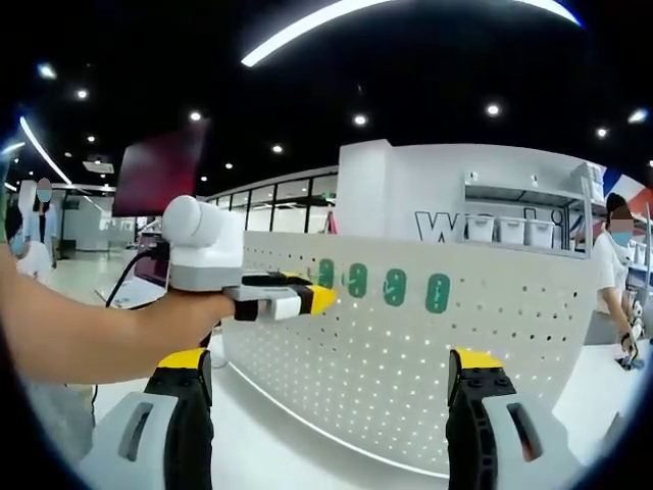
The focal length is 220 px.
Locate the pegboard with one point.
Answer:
(408, 356)

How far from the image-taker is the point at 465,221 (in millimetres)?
1715

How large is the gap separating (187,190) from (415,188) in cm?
259.4

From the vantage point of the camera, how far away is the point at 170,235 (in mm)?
133

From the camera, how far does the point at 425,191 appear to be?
96.96 inches

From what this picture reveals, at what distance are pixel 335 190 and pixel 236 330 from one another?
3.638 metres

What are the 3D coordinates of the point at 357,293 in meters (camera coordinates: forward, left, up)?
(0.277, -0.036, -0.053)

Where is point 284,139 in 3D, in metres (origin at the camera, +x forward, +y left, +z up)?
(3.587, 0.853, 2.124)

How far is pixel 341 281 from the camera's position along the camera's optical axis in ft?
0.956

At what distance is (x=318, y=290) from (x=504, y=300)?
213mm

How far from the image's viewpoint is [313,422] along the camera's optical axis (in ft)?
1.056

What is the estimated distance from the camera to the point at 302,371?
336mm

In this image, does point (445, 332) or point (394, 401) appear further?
point (394, 401)

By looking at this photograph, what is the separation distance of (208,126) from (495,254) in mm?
832

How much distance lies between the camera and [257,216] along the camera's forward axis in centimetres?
517.1

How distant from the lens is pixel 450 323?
205mm

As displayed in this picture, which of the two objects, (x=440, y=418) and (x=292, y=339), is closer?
(x=440, y=418)
